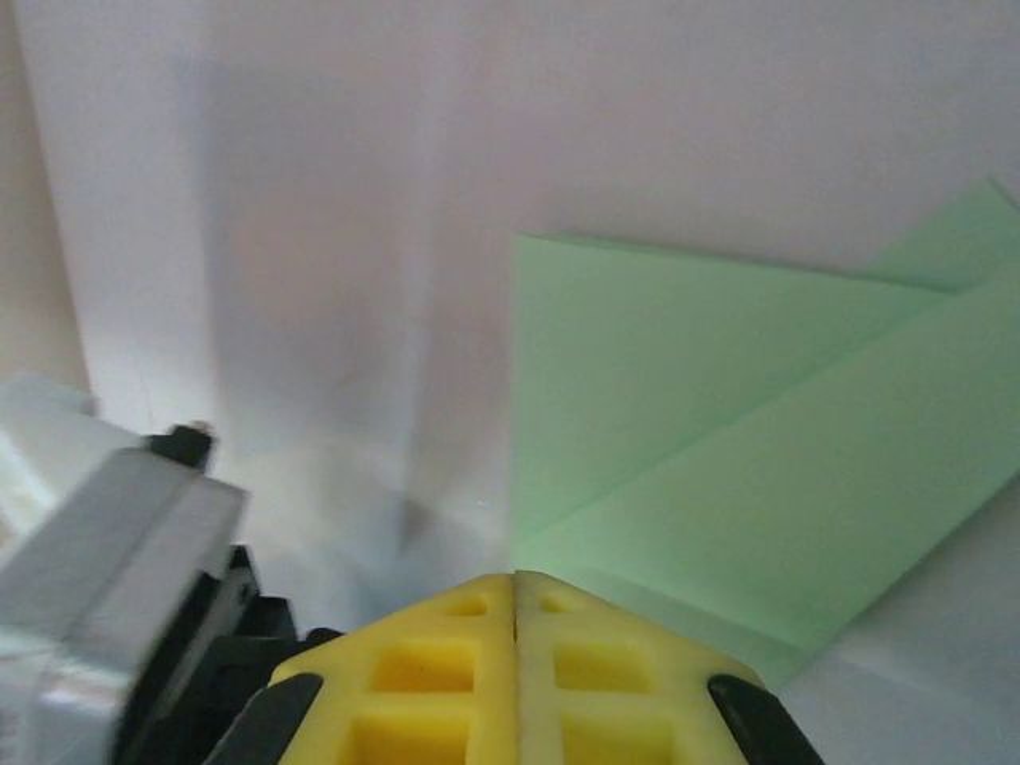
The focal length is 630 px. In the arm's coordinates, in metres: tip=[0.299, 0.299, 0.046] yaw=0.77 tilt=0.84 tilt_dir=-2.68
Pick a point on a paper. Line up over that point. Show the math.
Paper: pixel (776, 485)
Going straight down, the gripper lands at: (641, 538)
Error right in the picture ≈ 0.024 m
Error up in the picture ≈ 0.018 m
Picture right, in the arm's axes = (cos(yaw), sin(yaw)) = (cos(0.77), sin(0.77)) = (0.718, 0.696)
Picture up, in the arm's axes = (-sin(yaw), cos(yaw)) = (-0.696, 0.718)
Move = error right × picture right + error up × picture up = 0.024 × (0.718, 0.696) + 0.018 × (-0.696, 0.718) = (0.005, 0.030) m
Goal = tip + move = (0.299, 0.299) + (0.005, 0.030) = (0.304, 0.329) m
Distance to move = √(0.005² + 0.030²) = 0.030 m
Lined up already (within 0.02 m)? 0.030 ≥ 0.02, so no
